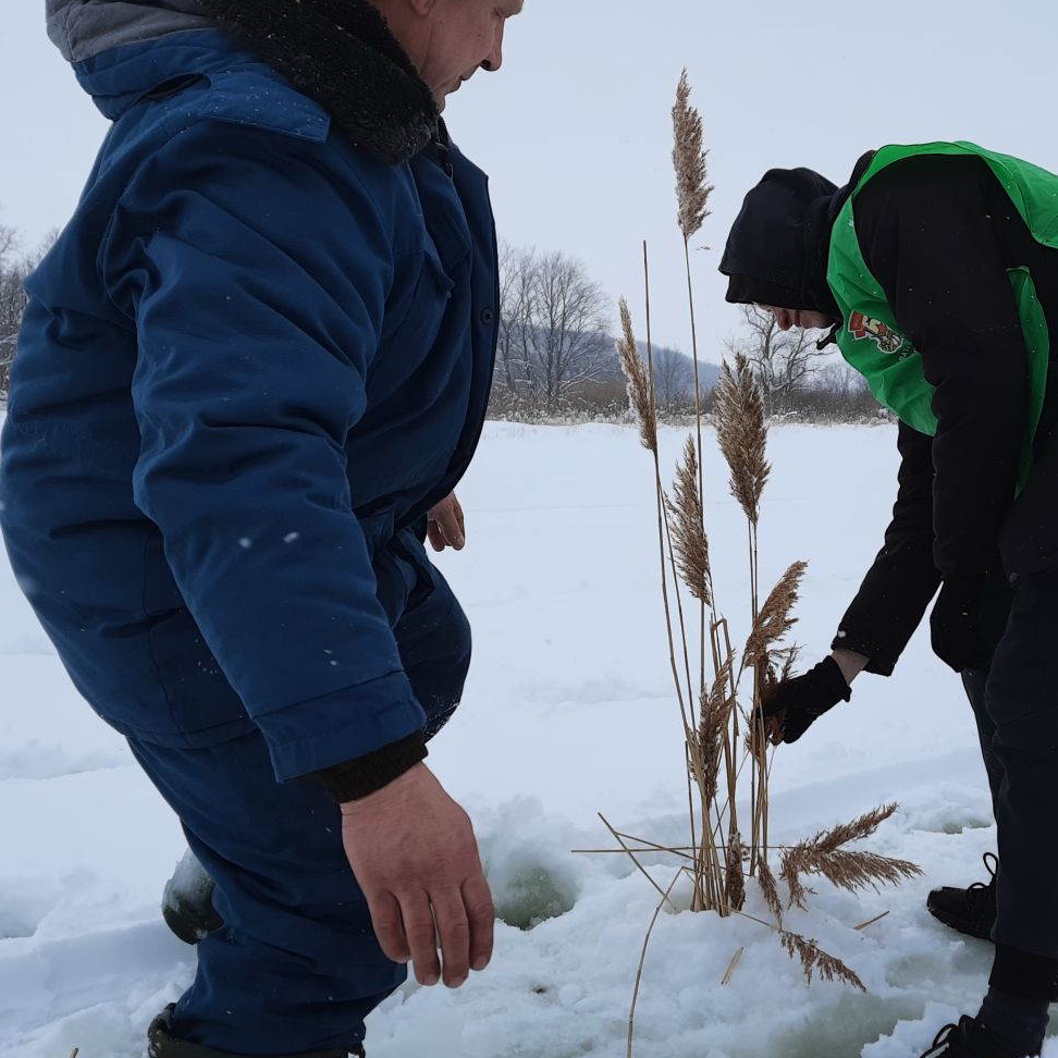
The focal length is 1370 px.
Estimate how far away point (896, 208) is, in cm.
196.8
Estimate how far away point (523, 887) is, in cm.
268.1
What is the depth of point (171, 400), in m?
1.260
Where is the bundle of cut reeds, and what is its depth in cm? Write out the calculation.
Pixel: (708, 632)
Opposite edges: (683, 75), (808, 972)
Apparent span = √((808 − 683)² + (972 − 75)²) = 906 px
Real span ≈ 160.1 cm
Distance = focal length × real span / apparent span = 1370 × 160.1 / 906 = 242.1 cm
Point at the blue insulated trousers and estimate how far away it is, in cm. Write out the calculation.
Pixel: (292, 873)
Opposite edges: (233, 1053), (426, 564)
Apparent span = √((426 − 233)² + (1053 − 564)²) = 526 px
Real span ≈ 64.5 cm
Distance = focal length × real span / apparent span = 1370 × 64.5 / 526 = 168.0 cm
